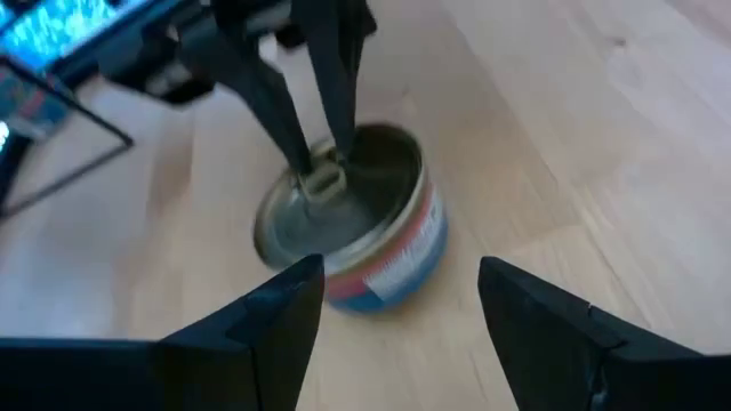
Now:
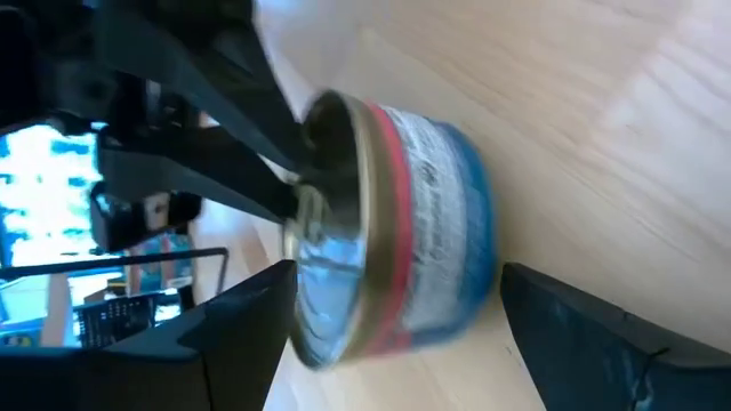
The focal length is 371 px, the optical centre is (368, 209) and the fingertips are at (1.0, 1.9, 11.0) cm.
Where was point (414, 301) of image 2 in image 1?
[384, 271]
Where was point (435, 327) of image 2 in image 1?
[379, 295]
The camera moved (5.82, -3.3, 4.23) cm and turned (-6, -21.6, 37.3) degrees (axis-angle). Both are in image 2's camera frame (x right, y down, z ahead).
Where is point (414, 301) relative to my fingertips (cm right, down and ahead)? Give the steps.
Same point in image 1: (384, 271)
Lens distortion: small
With the camera's turn undone = (384, 271) rotated by (6, 21.6, -37.3) degrees = (549, 166)
Parallax in x = 549 − 414 = 135 px
Pixels from centre = 549 − 368 = 181 px
Depth = (focal length × move right − pixels from centre × move ahead) / parallax = (371 × 5.82 − 181 × 4.23) / 135 = (2159.22 − 765.63) / 135 = 1393.59 / 135 = 10.3 cm
Right of the camera = (x − centre x) × depth / focal length = (414 − 368) × 10.3 / 371 = 1.3 cm
Down from the camera = (y − centre y) × depth / focal length = (301 − 209) × 10.3 / 371 = 2.6 cm
Offset = (right, down, depth) − fingertips = (1.3, 2.6, 10.3) − (1.0, 1.9, 11.0) = (0.3, 0.7, -0.7) cm
Between the fingers? yes
